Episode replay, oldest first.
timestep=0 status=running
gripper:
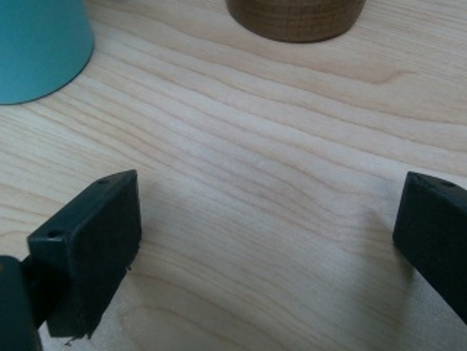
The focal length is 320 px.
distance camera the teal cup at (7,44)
Approx. 10.7 cm

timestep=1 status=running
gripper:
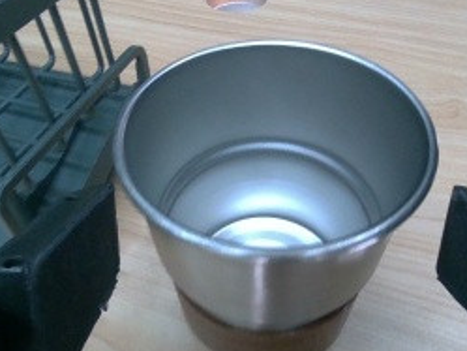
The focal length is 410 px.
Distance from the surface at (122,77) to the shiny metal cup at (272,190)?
Approx. 15.8 cm

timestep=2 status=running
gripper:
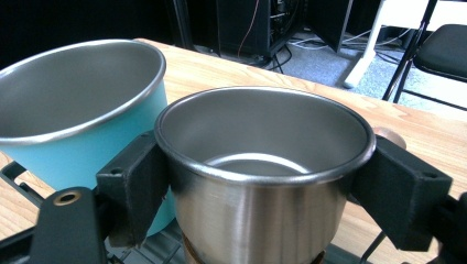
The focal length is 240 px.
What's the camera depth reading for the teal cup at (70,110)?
Approx. 14.6 cm

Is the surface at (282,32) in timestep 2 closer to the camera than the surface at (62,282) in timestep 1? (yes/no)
No

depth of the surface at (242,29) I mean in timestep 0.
Approx. 14.6 cm

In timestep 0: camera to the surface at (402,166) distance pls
Approx. 11.2 cm

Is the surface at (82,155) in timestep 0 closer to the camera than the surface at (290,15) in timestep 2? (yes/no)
Yes

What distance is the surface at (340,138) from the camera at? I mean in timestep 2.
Approx. 9.8 cm

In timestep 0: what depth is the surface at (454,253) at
Approx. 6.8 cm

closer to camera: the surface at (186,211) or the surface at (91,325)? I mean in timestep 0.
The surface at (91,325)

